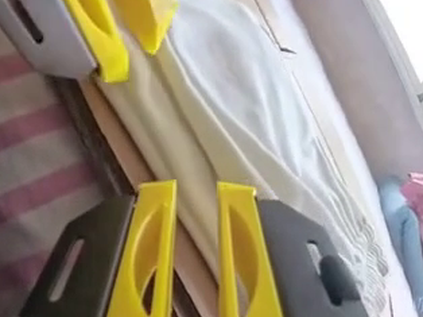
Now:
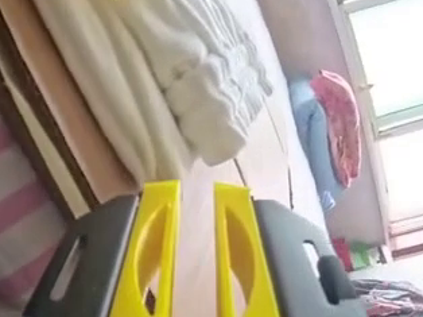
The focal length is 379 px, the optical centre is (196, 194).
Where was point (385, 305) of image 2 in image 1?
out of view
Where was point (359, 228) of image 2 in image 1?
out of view
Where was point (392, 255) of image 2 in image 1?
out of view
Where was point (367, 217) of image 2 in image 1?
out of view
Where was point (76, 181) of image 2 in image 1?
out of view
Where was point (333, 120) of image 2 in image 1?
out of view
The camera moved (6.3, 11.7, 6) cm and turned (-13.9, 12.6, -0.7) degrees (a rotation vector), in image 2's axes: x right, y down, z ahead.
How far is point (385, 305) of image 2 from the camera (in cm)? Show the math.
Same point in image 1: out of view, so can't triangulate
Estimated depth ≈ 206.0 cm
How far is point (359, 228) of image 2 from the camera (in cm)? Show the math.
Same point in image 1: out of view, so can't triangulate
Estimated depth ≈ 301.2 cm
